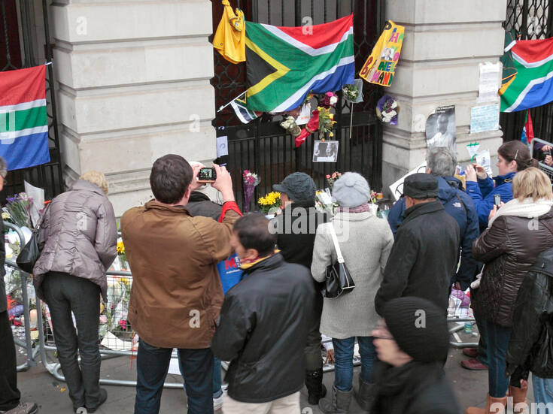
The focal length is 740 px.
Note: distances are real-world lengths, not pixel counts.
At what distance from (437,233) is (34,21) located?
6.21 meters

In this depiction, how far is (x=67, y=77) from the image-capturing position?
8.66 meters

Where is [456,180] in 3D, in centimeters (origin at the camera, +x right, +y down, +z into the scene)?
(154, -22, 627)

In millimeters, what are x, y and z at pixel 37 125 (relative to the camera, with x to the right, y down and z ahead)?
(-2738, -923, 8671)

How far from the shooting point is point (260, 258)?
417cm

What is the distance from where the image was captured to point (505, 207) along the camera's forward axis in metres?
5.44

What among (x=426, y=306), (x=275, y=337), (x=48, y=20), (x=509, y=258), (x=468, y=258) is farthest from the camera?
(x=48, y=20)

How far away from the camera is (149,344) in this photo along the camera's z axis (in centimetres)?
469

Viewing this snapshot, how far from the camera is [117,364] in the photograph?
687 centimetres

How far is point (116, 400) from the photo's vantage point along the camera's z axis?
6.14 meters

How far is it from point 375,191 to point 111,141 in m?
4.49

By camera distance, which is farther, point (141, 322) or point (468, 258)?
point (468, 258)

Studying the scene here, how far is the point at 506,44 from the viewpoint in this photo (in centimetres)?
1192

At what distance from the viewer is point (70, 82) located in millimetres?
8608

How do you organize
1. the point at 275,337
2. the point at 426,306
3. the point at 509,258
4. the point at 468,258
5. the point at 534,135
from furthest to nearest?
the point at 534,135, the point at 468,258, the point at 509,258, the point at 275,337, the point at 426,306

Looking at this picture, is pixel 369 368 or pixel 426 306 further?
pixel 369 368

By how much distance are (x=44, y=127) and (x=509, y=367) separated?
6190 millimetres

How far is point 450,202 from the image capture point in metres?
5.93

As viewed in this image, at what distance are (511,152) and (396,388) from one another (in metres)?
4.13

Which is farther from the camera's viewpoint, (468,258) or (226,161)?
(226,161)

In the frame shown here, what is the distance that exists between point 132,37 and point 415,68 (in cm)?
414

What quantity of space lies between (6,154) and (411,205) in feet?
16.7

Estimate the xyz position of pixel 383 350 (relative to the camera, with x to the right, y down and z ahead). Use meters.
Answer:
(0.47, 0.63, 3.17)
